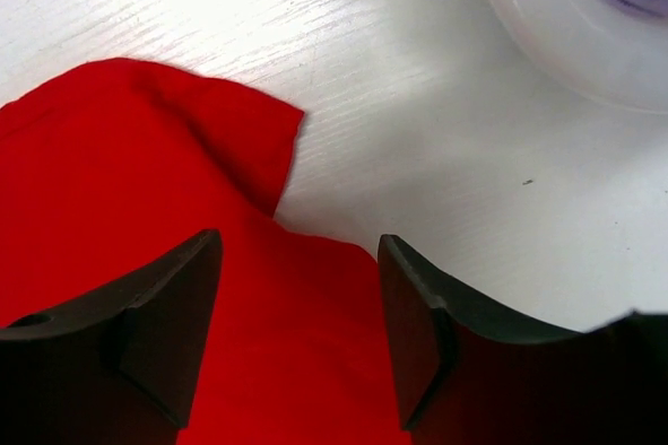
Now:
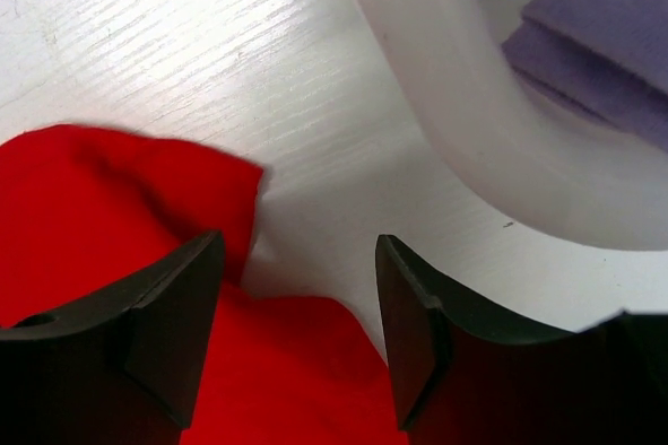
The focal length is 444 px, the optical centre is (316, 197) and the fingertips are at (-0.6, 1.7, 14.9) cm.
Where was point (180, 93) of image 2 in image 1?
[233, 36]
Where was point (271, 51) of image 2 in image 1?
[321, 2]
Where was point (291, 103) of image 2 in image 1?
[334, 52]
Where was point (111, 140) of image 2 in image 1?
[165, 76]
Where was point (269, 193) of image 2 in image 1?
[307, 137]
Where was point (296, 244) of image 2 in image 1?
[328, 187]
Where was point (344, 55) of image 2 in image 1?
[386, 11]
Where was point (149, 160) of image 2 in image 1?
[199, 98]
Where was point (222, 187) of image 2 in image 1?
[264, 127]
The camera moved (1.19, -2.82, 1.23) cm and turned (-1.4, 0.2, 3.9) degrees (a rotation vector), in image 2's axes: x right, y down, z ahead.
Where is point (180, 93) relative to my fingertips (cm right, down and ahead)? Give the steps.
Match in image 1: (233, 36)
Lens distortion: small
With the camera's turn undone = (233, 36) rotated by (1.4, -0.2, -3.9) degrees = (219, 30)
Shift in y = 30 - 93 = -63 px
Pixels from centre = 30 - 197 = -167 px
Depth = (focal length * move down - pixels from centre * move ahead) / shift = (444 * (-2.82) - (-167) * 1.23) / (-63) = (-1252.08 - (-205.41)) / (-63) = -1046.67 / (-63) = 16.6 cm
Right of the camera = (x - centre x) * depth / focal length = (180 - 316) * 16.6 / 444 = -5.1 cm
Down from the camera = (y - centre y) * depth / focal length = (93 - 197) * 16.6 / 444 = -3.9 cm
Offset = (right, down, depth) - fingertips = (-5.1, -3.9, 16.6) - (-0.6, 1.7, 14.9) = (-4.5, -5.6, 1.7) cm
Between the fingers? no
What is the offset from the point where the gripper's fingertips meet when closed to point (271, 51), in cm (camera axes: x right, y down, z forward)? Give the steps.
Match in image 1: (321, 2)
Lens distortion: small
With the camera's turn undone = (321, 2) rotated by (1.4, -0.2, -3.9) degrees = (306, -11)
Shift in y = -11 - 51 = -62 px
Pixels from centre = -11 - 197 = -208 px
Depth = (focal length * move down - pixels from centre * move ahead) / shift = (444 * (-2.82) - (-208) * 1.23) / (-62) = (-1252.08 - (-255.84)) / (-62) = -996.24 / (-62) = 16.1 cm
Right of the camera = (x - centre x) * depth / focal length = (271 - 316) * 16.1 / 444 = -1.6 cm
Down from the camera = (y - centre y) * depth / focal length = (51 - 197) * 16.1 / 444 = -5.3 cm
Offset = (right, down, depth) - fingertips = (-1.6, -5.3, 16.1) - (-0.6, 1.7, 14.9) = (-1.0, -7.0, 1.2) cm
Between the fingers? no
